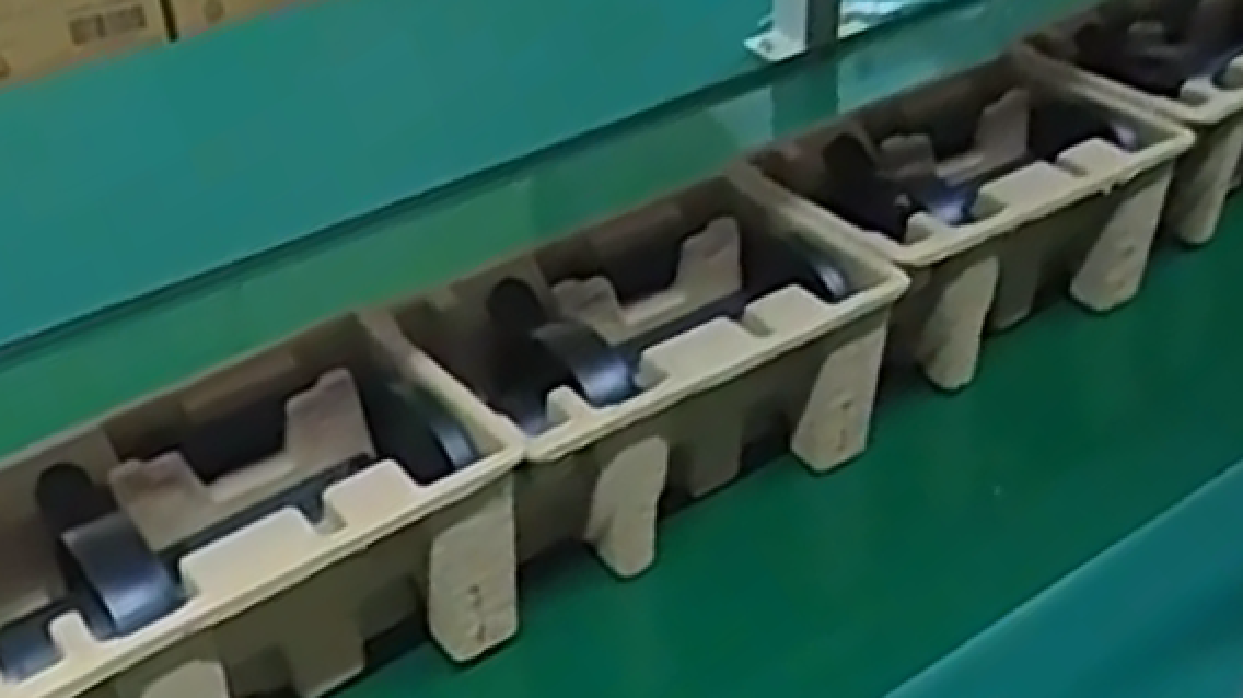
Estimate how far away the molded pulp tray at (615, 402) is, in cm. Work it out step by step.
Edge pixels: (514, 485), (905, 274)
Real size ≈ 21.6 cm
Apparent size = √((905 − 514)² + (485 − 274)²) = 444 px
Focal length ≈ 1560 px
Depth = focal length × real size ÷ apparent size = 1560 × 21.6 ÷ 444 = 75.9 cm
